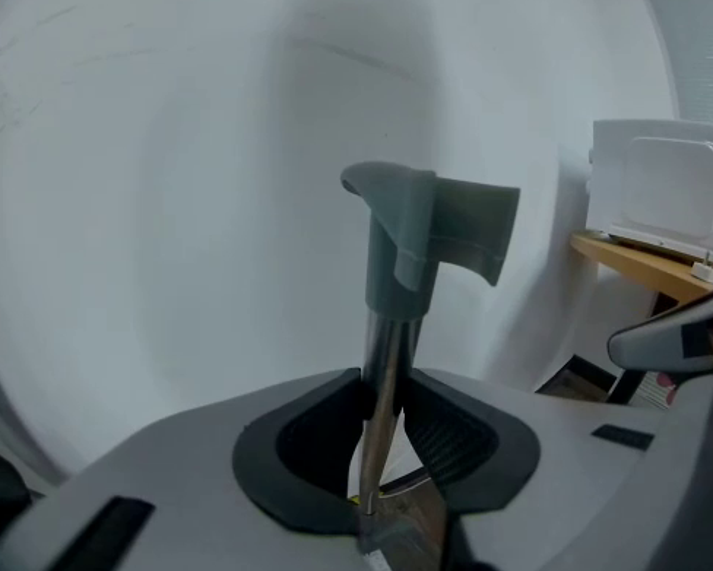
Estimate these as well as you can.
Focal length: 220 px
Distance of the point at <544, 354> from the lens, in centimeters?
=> around 59.1cm
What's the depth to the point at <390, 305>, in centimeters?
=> around 7.9cm
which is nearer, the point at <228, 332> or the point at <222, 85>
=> the point at <222, 85>
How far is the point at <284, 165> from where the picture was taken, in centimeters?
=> around 19.7cm
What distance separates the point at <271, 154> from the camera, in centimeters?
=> around 18.9cm
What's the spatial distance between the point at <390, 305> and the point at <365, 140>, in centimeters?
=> around 21.1cm
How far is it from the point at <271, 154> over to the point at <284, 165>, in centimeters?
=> around 1.7cm
